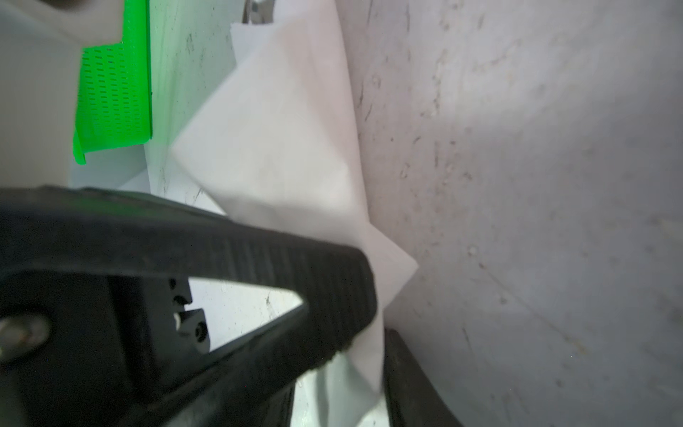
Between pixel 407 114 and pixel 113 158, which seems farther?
pixel 113 158

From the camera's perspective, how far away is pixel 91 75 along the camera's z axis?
313 mm

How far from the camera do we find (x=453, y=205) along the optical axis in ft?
0.238

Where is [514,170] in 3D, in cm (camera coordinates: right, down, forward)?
(4.5, -0.8, 6.1)

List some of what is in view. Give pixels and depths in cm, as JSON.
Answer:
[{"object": "green basket", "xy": [110, 93], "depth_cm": 34.0}]

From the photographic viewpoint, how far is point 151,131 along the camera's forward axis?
0.416 m

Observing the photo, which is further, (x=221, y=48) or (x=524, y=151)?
(x=221, y=48)

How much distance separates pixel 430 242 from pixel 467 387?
45 mm

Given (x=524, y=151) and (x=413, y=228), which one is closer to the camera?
(x=524, y=151)

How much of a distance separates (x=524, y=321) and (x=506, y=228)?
0.94 inches

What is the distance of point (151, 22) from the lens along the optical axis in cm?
32.0

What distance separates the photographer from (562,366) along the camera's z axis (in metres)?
0.060

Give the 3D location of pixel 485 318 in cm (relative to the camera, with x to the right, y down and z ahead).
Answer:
(4.4, 3.1, 7.1)

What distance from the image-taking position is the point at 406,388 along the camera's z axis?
6.6 cm

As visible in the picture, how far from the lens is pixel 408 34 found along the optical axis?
7.4 cm

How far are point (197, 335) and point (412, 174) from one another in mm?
104

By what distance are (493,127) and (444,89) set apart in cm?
1.7

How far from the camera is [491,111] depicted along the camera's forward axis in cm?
6.2
